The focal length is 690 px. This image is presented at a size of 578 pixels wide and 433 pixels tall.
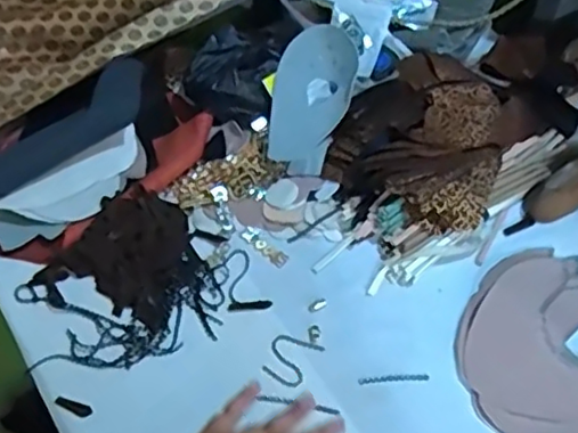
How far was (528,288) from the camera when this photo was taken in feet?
2.30

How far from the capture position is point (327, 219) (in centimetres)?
74.2

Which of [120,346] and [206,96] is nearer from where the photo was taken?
[120,346]

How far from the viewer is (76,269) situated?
0.70 m

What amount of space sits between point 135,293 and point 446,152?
346 millimetres

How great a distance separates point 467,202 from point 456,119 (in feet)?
0.30

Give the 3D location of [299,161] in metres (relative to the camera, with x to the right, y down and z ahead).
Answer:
(0.011, -0.061, 0.758)

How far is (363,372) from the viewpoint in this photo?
2.166 feet

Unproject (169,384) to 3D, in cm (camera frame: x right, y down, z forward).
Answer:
(-11.3, 15.9, 64.8)

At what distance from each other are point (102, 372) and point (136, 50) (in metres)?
0.38

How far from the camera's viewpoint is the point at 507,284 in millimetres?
701

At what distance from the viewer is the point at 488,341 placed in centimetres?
67.7

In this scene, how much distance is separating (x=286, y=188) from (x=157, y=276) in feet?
0.56

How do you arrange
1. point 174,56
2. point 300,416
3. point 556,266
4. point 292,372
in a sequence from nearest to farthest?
point 300,416 < point 292,372 < point 556,266 < point 174,56

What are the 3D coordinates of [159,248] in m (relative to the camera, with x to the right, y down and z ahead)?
(-0.133, 0.033, 0.704)

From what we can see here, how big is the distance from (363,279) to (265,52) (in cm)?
27.7

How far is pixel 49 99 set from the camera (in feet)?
2.54

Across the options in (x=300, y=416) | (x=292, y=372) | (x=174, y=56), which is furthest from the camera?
(x=174, y=56)

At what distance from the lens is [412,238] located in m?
0.72

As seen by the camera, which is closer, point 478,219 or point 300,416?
point 300,416

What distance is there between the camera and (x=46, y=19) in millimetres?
795

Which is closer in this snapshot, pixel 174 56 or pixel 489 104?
pixel 489 104

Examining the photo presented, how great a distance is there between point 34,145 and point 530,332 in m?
0.54
